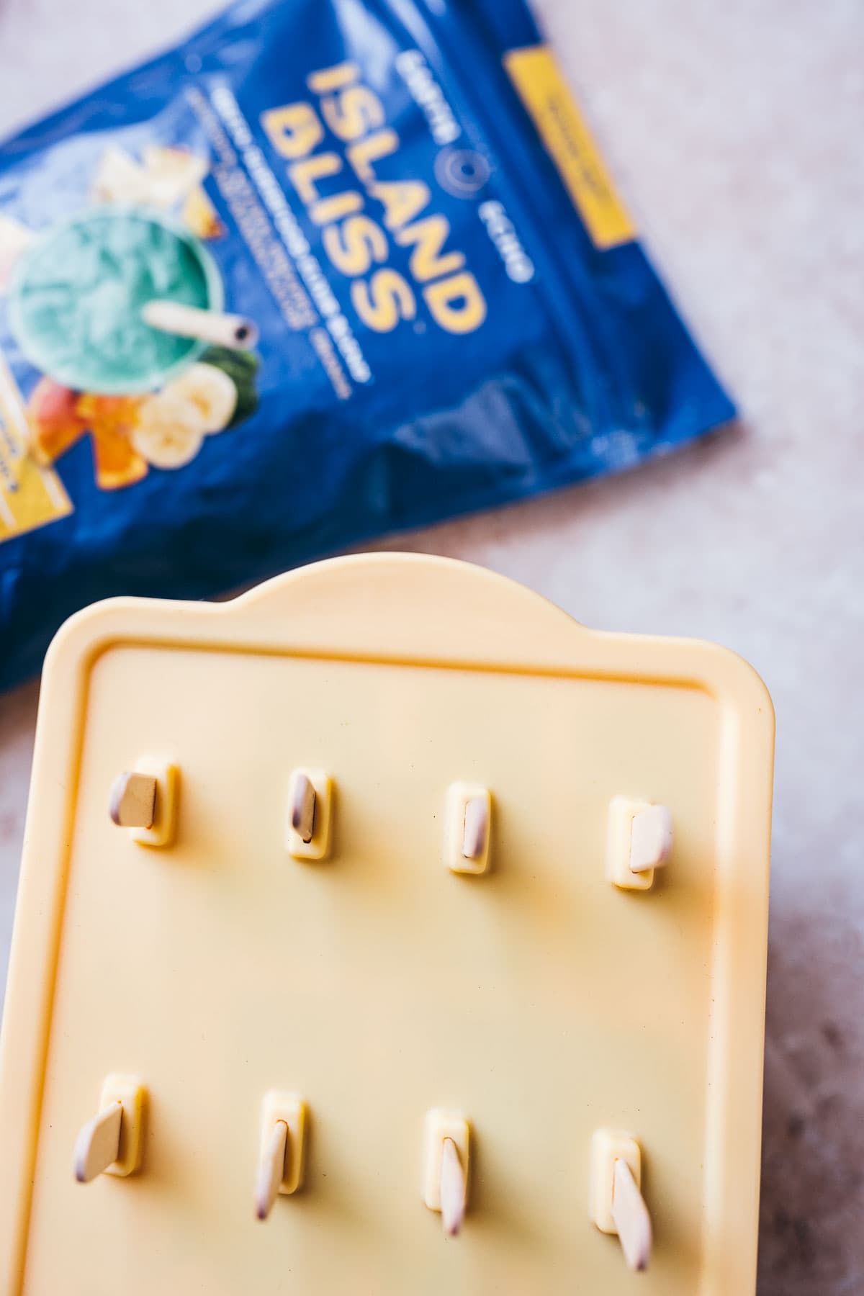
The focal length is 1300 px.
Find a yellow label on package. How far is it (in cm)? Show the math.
Position in the image: (569, 144)
Endpoints: (522, 51), (618, 243)
Apparent size = √((618 − 522)² + (243 − 51)²) = 215 px
Actual size ≈ 5.2 cm
Distance = focal length × actual size / apparent size = 1300 × 5.2 / 215 = 31.4 cm
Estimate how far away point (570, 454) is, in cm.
30.5
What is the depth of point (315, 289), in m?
0.296
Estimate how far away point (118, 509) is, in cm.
28.7
